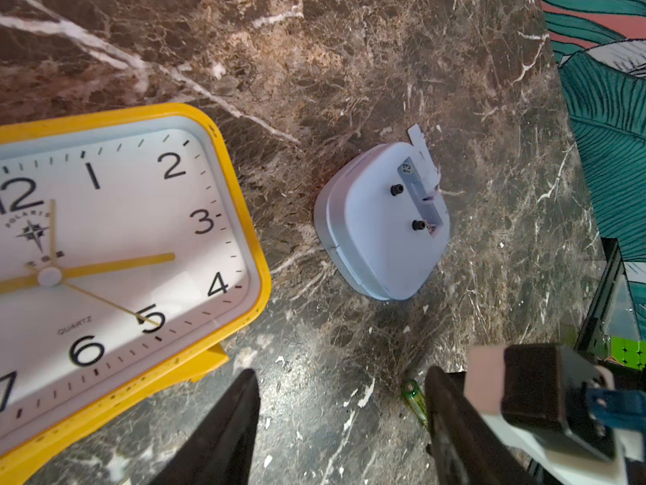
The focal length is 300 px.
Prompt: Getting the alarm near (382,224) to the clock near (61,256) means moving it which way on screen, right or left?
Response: Left.

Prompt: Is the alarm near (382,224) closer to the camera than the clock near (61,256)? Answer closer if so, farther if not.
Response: Farther.

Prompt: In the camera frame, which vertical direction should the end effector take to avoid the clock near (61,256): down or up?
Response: Down.

